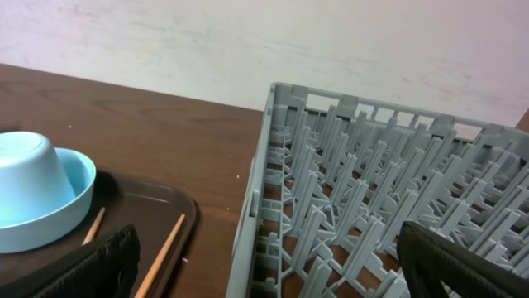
With x set to the cup located at (35, 186)'s center column, would img[:, x:] contain the chopstick located at (151, 274)'s center?
Answer:
yes
To tow the chopstick located at (151, 274) closer to the centre of the photo, which side of it should the rope be tied to, left or right?
Answer:
right
In a left-to-right mirrored copy of this picture, which half holds the cup located at (35, 186): right or left?
Answer:
right
